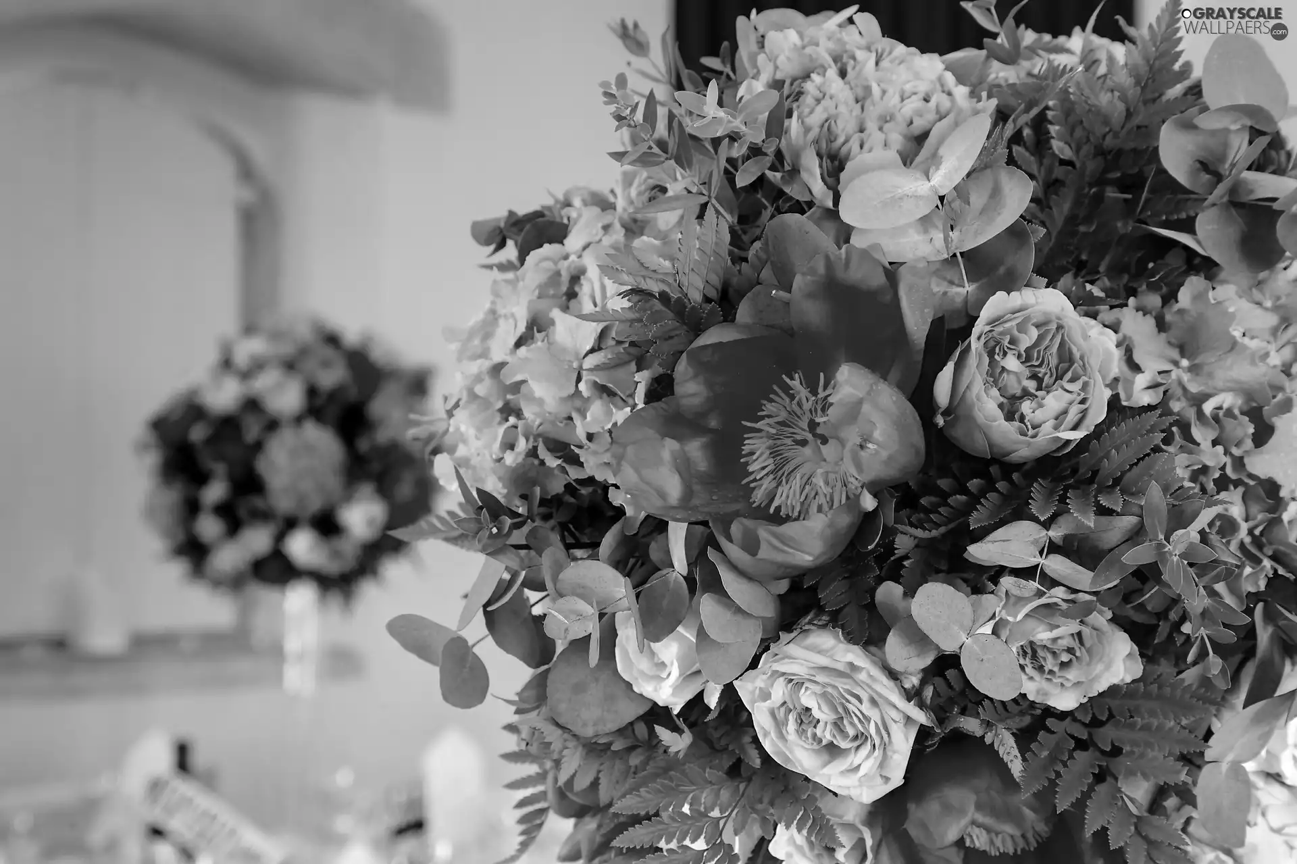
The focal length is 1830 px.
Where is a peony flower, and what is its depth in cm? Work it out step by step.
Position in the image: (782, 402)
Endpoints: (652, 514), (896, 301)
Span in pixels = sqrt((896 - 652)**2 + (514 - 301)**2) = 324 px
True span ~ 13.0 cm
Depth = focal length * true span / span in pixels = 1830 * 13.0 / 324 = 73.4 cm
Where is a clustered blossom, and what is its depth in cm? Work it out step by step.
Position in the image: (542, 365)
Endpoints: (501, 494), (628, 178)
Span in pixels = sqrt((628 - 501)**2 + (494 - 178)**2) = 341 px
True span ~ 15.7 cm
Depth = focal length * true span / span in pixels = 1830 * 15.7 / 341 = 84.3 cm
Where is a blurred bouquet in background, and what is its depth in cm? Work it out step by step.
Position in the image: (288, 462)
Endpoints: (159, 532), (428, 376)
Span in pixels = sqrt((428 - 159)**2 + (532 - 376)**2) = 311 px
True span ~ 46.9 cm
Depth = focal length * true span / span in pixels = 1830 * 46.9 / 311 = 276.0 cm
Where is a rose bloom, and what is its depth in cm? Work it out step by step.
Position in the image: (831, 714)
Endpoints: (764, 655), (904, 776)
Span in pixels = sqrt((904 - 764)**2 + (776 - 655)**2) = 185 px
True span ~ 7.4 cm
Depth = focal length * true span / span in pixels = 1830 * 7.4 / 185 = 73.2 cm
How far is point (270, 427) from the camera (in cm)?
273.2
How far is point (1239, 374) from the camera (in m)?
0.746
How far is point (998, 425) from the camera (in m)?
0.712
